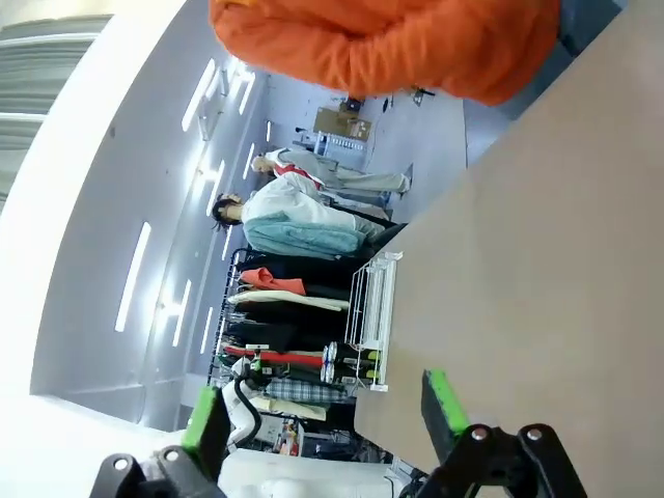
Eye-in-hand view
farther from camera: the surface at <59, 341> or the surface at <160, 260>? Reply in plain English. Answer: The surface at <160, 260>, it's more distant.
Checking: how far is the surface at <116, 376> from my camera right now? Use feet. Reply in plain English. Answer: Approximately 8.8 ft.
Give me the depth of the surface at <388, 185>. Use feet. Reply in plain English. Answer: It's about 10.4 ft away.
Is the surface at <56, 14> less than 4 ft out from the lens? Yes or no? Answer: no
